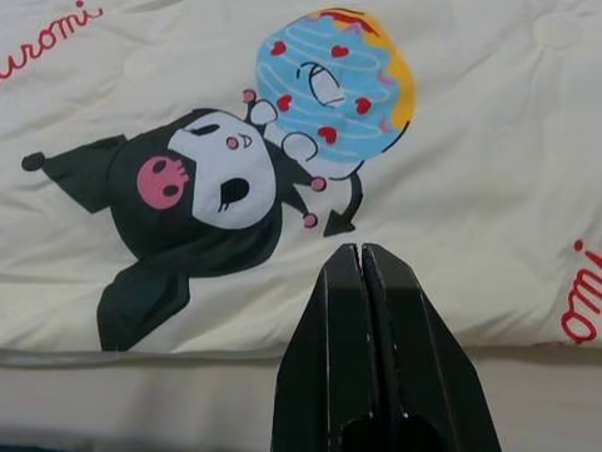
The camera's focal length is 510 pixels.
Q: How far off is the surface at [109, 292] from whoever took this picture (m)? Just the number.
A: 0.363
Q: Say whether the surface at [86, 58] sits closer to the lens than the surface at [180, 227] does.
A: No.
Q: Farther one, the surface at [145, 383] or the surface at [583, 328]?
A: surface at [145, 383]
